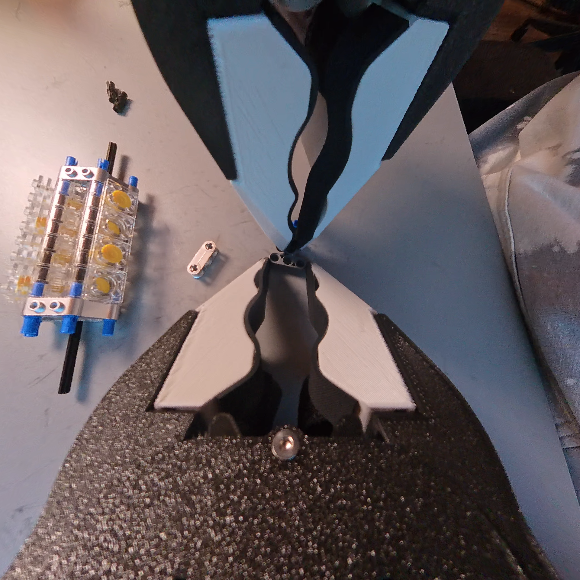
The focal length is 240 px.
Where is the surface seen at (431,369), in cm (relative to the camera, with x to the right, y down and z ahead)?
(4.3, 2.4, 7.3)

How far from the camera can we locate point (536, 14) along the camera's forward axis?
1.42 meters

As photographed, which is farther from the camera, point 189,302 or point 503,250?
point 503,250

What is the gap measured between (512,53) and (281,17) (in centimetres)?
42.7

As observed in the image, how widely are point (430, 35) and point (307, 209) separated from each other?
0.223 feet

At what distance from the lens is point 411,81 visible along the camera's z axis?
0.242 feet

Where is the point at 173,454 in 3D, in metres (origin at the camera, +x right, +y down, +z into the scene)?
(-0.024, 0.034, 0.051)

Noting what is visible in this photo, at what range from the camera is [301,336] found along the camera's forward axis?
0.14 metres

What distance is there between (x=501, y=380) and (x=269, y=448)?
0.17m

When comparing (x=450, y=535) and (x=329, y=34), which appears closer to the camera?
(x=450, y=535)

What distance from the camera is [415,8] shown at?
0.06 m

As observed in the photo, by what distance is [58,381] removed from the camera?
0.409ft

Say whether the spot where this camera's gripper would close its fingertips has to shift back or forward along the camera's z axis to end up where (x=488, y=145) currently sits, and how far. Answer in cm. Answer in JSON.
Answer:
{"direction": "forward", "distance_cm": 6.7}

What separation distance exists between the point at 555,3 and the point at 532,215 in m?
2.20

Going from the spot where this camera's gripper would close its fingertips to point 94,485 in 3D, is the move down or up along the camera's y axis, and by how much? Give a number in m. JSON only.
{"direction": "down", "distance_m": 0.054}

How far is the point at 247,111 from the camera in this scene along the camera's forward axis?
2.67 inches

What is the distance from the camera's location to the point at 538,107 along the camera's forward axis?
0.21 m

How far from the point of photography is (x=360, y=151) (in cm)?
9.0

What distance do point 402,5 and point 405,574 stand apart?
0.394 feet

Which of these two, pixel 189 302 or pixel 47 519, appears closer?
pixel 47 519

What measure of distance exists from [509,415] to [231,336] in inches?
6.77

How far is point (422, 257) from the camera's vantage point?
0.17 metres

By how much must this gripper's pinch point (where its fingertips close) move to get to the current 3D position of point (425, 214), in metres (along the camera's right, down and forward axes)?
(0.099, -0.041, 0.025)

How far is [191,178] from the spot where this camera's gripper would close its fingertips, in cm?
9.1

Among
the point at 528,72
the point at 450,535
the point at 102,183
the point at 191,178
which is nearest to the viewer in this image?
the point at 450,535

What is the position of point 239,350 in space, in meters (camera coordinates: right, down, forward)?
(-0.017, 0.020, 0.079)

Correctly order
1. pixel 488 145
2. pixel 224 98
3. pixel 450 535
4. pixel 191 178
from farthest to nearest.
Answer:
1. pixel 488 145
2. pixel 191 178
3. pixel 224 98
4. pixel 450 535
